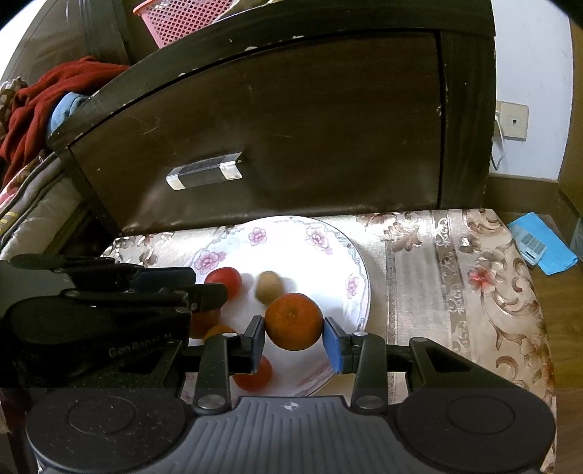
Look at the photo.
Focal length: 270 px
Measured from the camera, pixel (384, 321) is 19 centimetres away.
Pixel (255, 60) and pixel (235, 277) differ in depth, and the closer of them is pixel (255, 60).
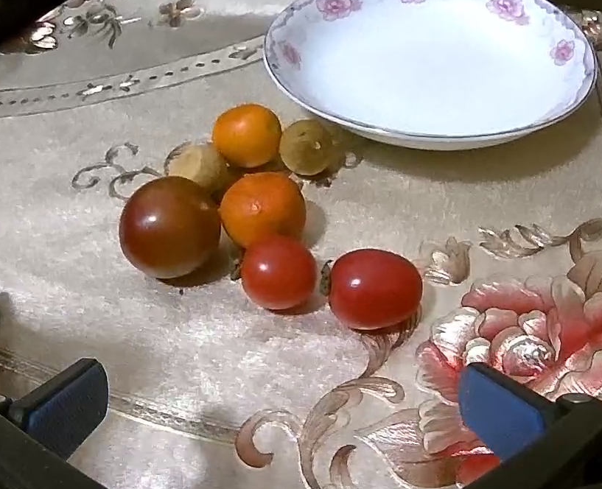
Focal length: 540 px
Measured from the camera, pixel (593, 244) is 21 centimetres away.
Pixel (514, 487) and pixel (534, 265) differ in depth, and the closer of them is pixel (514, 487).
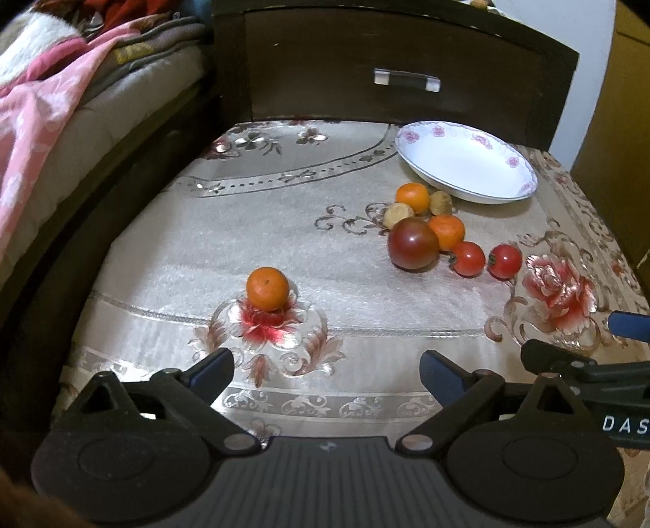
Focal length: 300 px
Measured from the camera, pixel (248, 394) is 17 centimetres away.
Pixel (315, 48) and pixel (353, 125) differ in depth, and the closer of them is pixel (315, 48).
